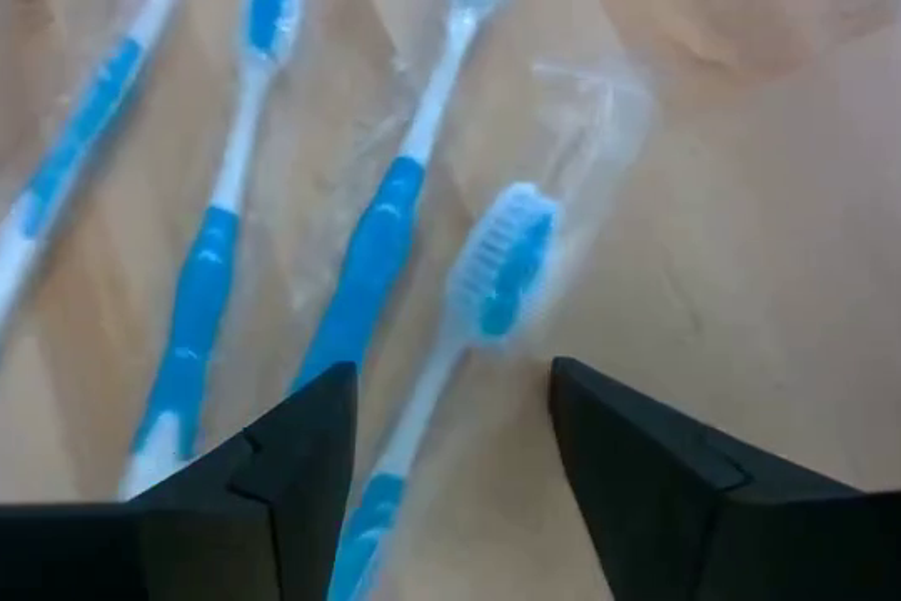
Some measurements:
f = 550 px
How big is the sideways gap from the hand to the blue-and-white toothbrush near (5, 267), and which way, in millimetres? 122 millimetres to the left.
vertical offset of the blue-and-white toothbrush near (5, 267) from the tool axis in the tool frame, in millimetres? 11 millimetres up.
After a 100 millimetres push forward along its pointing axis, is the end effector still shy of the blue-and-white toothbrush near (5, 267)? No.
